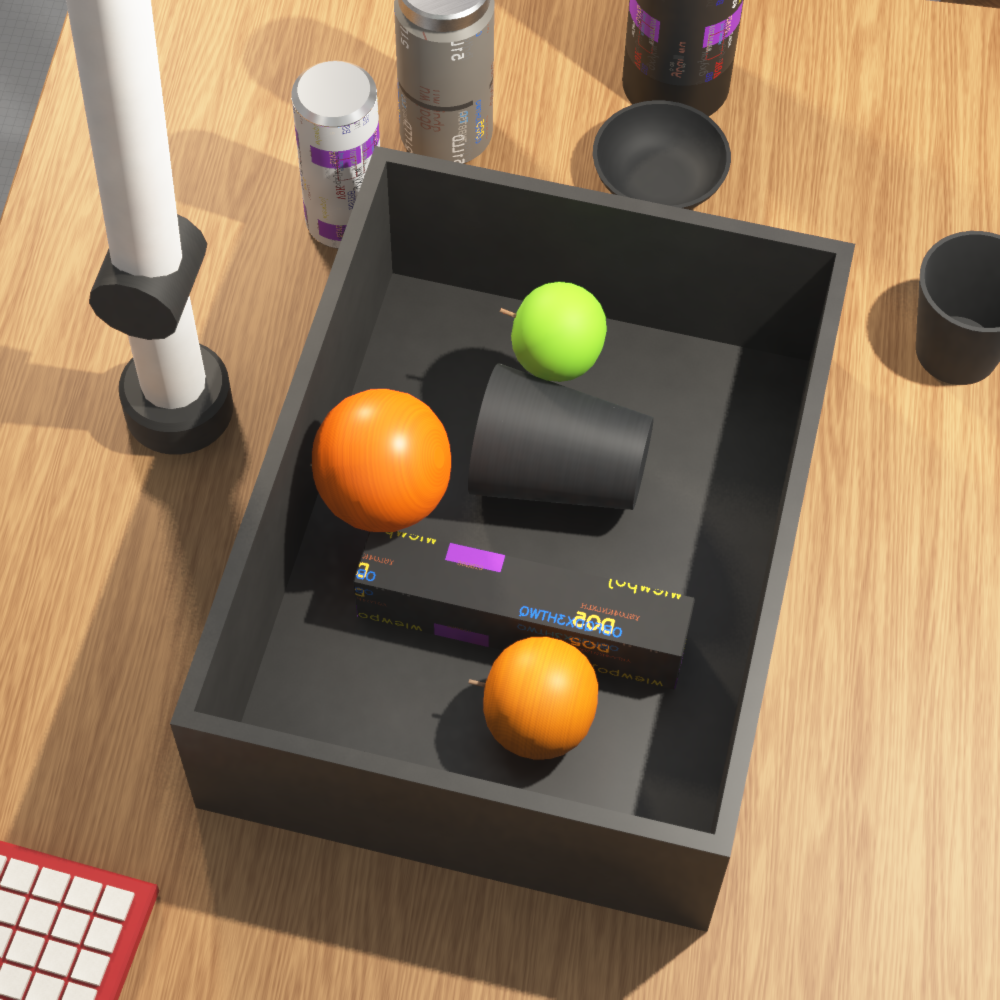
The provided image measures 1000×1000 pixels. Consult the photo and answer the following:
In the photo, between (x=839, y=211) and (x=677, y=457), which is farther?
(x=839, y=211)

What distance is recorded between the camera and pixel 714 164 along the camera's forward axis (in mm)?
1434

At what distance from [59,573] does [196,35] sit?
0.436 m

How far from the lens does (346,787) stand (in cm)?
112.7

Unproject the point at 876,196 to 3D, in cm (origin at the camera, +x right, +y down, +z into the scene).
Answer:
(25.7, -20.7, 144.0)

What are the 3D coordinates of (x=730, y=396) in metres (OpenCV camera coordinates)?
(0.148, -0.066, 1.355)

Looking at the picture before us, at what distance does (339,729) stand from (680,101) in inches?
20.03

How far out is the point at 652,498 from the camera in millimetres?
1316

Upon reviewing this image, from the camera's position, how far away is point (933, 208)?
1.435 metres

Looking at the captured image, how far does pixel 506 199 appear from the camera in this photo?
1301 mm

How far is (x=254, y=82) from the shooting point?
1483mm

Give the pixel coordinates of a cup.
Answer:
[556,444]

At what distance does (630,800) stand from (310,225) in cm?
44.9

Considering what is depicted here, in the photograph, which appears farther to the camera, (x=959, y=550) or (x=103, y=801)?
(x=959, y=550)

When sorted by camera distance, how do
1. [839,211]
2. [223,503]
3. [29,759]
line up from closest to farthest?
1. [29,759]
2. [223,503]
3. [839,211]

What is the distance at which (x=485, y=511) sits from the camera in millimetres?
1310

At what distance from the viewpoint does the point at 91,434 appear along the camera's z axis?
52.69 inches

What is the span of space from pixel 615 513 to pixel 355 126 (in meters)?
0.288
